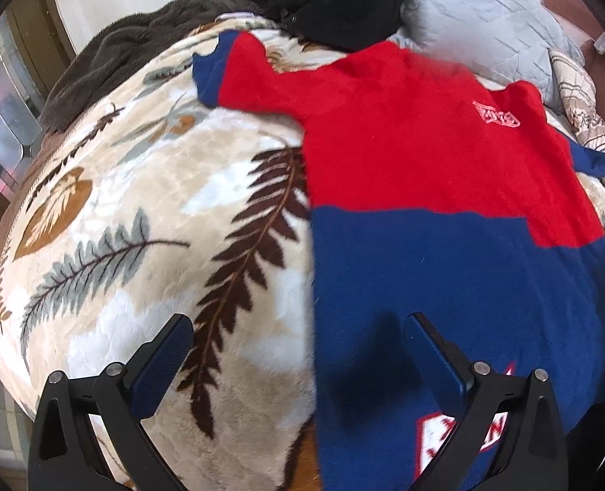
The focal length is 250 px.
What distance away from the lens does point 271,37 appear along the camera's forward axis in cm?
37.3

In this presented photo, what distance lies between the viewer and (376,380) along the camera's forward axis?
11.1 cm

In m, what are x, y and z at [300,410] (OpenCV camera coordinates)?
(-0.001, 0.089, 0.113)

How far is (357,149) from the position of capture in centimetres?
18.7

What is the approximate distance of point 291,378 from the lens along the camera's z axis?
0.398 ft

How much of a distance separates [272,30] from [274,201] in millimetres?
473

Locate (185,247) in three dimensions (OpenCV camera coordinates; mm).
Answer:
(-81, 1, 159)

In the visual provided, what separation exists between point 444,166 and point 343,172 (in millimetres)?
96

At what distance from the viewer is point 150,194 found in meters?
0.171

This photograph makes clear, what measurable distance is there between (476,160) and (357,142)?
4.99 inches

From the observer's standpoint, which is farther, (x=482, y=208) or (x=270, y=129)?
(x=270, y=129)

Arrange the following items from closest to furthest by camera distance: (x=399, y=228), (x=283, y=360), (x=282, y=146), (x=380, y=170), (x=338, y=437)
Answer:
(x=338, y=437), (x=283, y=360), (x=399, y=228), (x=380, y=170), (x=282, y=146)

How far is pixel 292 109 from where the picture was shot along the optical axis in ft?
0.665

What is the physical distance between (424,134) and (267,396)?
9.77 inches

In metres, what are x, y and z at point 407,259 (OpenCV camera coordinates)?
(0.064, 0.008, 0.142)

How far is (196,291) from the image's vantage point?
5.71 inches

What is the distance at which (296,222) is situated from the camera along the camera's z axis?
16.9 cm

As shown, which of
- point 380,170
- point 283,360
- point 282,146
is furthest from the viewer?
point 282,146

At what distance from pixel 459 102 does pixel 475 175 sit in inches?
6.04

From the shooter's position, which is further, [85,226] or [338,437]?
[85,226]

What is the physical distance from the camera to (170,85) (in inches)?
11.32

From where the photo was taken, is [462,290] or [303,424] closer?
[303,424]

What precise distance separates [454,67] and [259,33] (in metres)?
0.380
